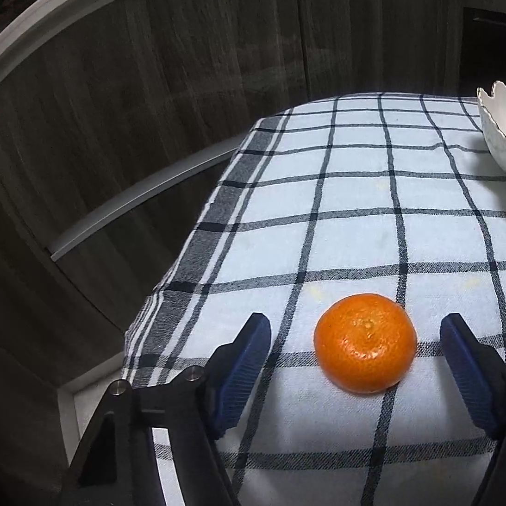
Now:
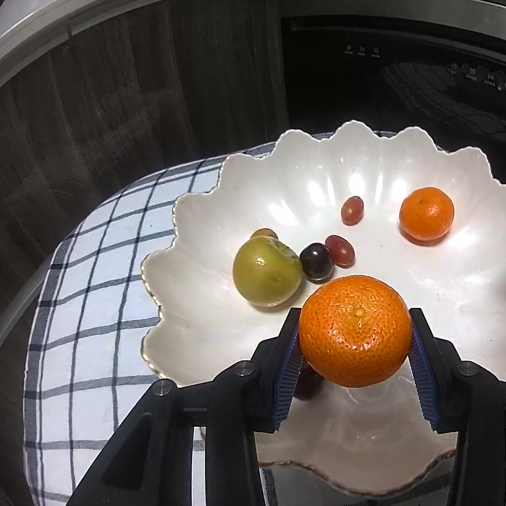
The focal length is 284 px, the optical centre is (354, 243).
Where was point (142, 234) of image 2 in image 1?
[388, 122]
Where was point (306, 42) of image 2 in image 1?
[487, 32]
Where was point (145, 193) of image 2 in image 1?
[371, 101]
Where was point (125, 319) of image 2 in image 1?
[398, 170]
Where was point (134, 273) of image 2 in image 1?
[394, 143]
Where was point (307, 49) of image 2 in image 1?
[487, 37]
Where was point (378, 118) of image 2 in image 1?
out of view
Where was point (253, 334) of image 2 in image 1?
out of view
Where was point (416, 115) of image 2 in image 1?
out of view
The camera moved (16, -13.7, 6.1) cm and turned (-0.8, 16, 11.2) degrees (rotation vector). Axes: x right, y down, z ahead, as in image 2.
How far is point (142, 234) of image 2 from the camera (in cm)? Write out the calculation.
Match in image 1: (388, 122)
Lens distortion: too large to triangulate
Depth ≈ 25.3 cm
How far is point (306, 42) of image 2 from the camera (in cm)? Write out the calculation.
Match in image 1: (487, 32)
Lens distortion: too large to triangulate
Depth ≈ 44.4 cm
